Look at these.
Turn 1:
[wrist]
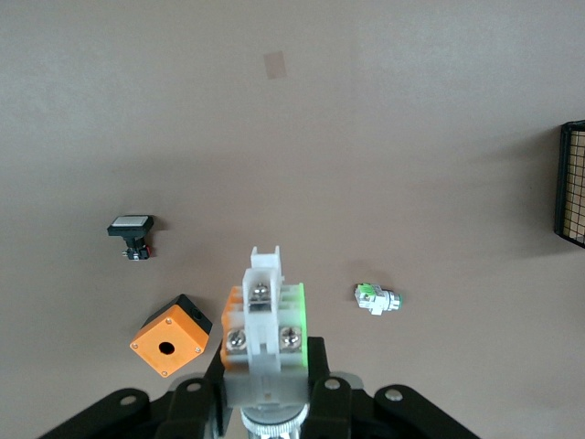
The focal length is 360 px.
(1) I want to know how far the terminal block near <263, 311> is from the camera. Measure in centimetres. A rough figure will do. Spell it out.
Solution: twelve centimetres
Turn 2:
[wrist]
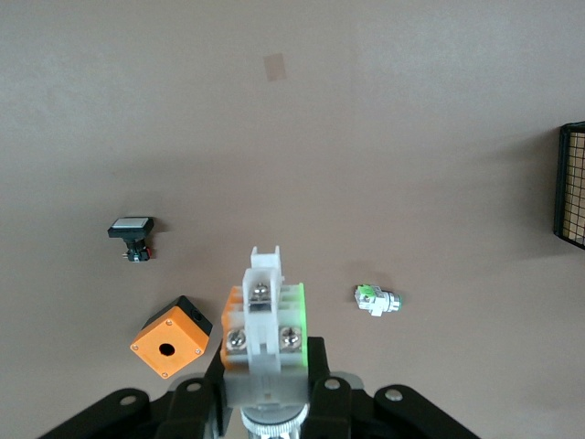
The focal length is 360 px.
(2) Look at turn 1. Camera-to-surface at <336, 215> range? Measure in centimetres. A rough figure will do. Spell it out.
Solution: forty-nine centimetres
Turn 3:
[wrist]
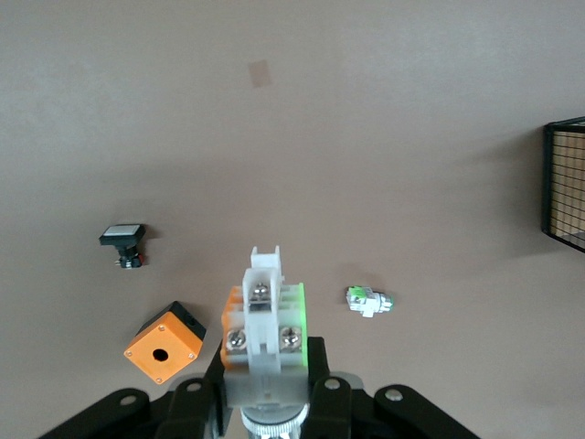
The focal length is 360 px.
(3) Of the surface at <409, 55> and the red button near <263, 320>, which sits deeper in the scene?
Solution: the surface at <409, 55>
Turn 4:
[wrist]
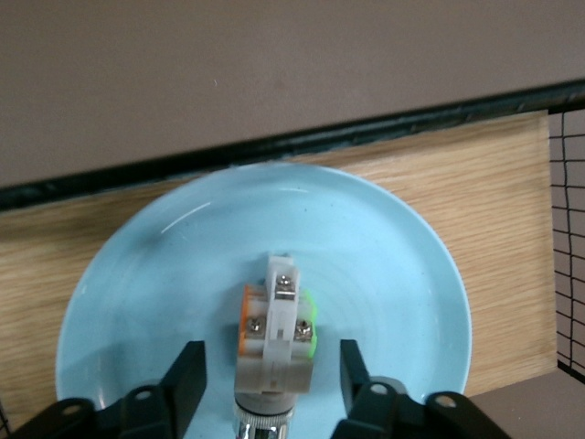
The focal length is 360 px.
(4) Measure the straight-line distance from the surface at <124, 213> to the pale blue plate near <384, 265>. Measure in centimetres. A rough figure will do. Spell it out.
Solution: twelve centimetres
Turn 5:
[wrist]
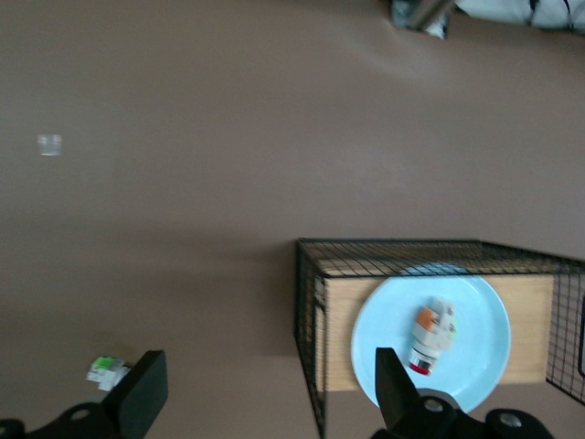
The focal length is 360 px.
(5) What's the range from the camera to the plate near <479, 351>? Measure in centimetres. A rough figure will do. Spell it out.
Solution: forty-two centimetres
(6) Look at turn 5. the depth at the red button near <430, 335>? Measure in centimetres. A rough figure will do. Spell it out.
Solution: thirty-nine centimetres
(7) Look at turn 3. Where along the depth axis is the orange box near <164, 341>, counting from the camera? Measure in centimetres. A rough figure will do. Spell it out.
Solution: forty-eight centimetres
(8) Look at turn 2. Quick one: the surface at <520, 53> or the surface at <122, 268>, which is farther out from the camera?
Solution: the surface at <122, 268>
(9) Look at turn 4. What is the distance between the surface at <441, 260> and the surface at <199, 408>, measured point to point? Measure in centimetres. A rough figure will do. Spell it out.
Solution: fourteen centimetres
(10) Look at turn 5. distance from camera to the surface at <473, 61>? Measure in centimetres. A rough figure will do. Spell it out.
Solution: fifty-five centimetres
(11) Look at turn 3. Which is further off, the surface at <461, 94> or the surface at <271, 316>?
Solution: the surface at <461, 94>
